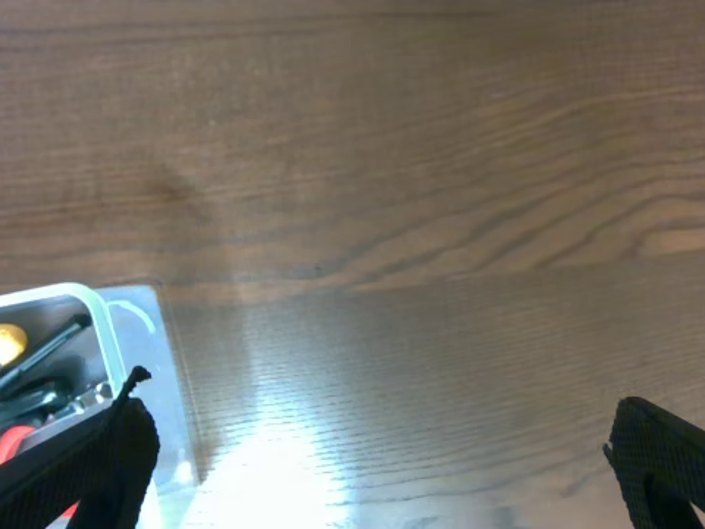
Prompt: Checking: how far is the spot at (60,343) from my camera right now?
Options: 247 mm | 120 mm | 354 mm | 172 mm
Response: 354 mm

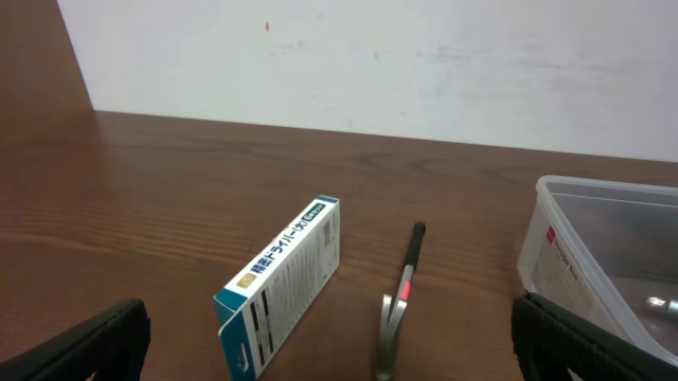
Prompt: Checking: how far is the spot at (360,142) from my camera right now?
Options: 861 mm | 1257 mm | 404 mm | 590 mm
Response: 590 mm

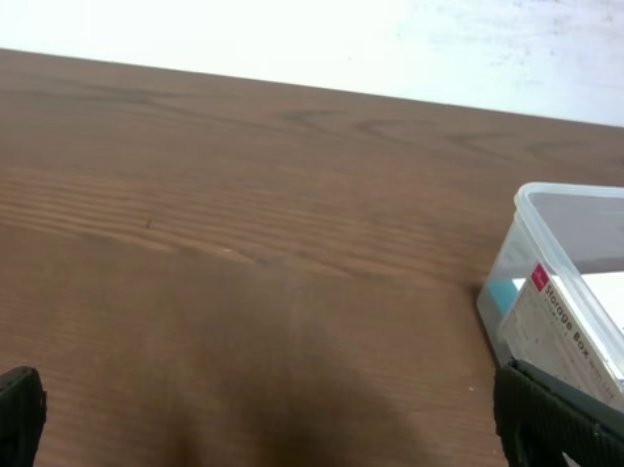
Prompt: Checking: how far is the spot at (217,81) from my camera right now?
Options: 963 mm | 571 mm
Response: 571 mm

